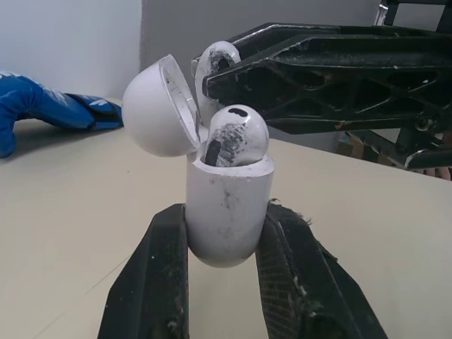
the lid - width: 1.8 centimeters.
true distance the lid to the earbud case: 2.6 centimeters.
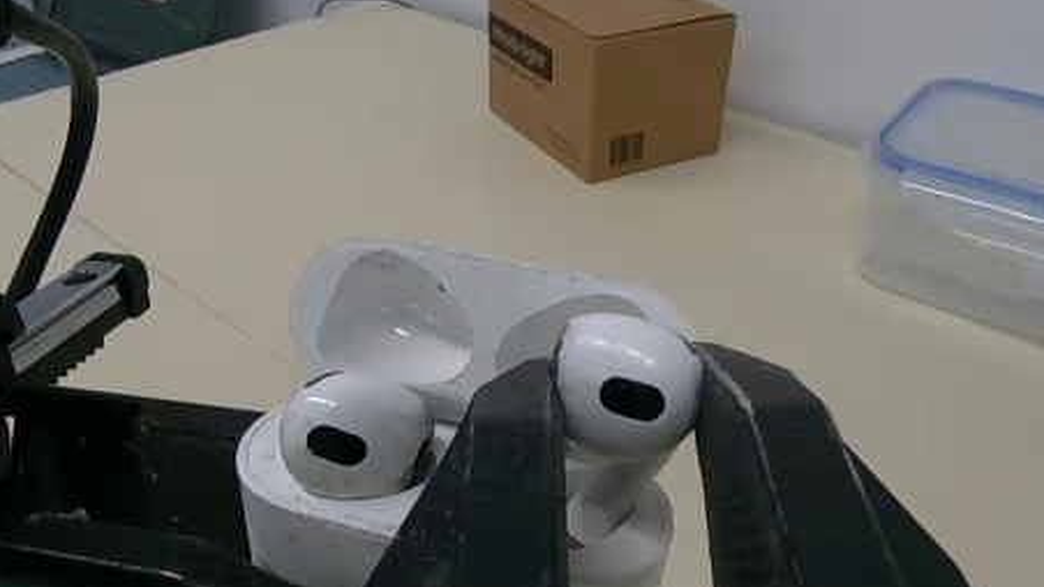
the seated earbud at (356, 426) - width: 1.7 centimeters.
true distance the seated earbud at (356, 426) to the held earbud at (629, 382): 3.0 centimeters.
